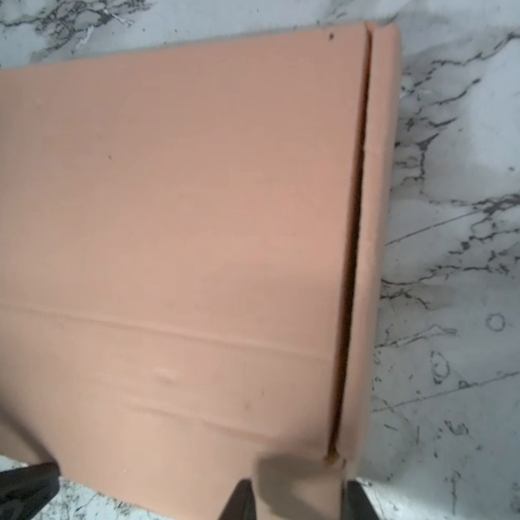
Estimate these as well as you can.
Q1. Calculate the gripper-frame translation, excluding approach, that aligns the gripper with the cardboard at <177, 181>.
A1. 1.4 in left / 2.8 in up

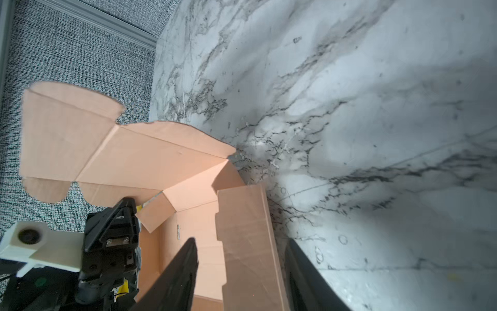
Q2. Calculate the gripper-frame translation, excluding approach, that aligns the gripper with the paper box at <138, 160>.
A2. 3.9 in left / 0.3 in up

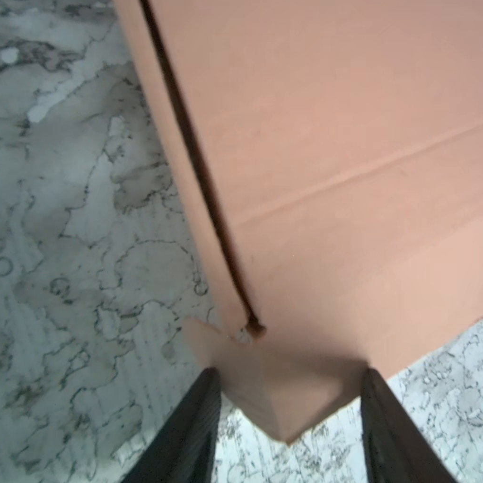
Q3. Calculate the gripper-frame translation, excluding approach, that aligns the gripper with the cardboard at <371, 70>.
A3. 0.8 in right / 3.2 in up

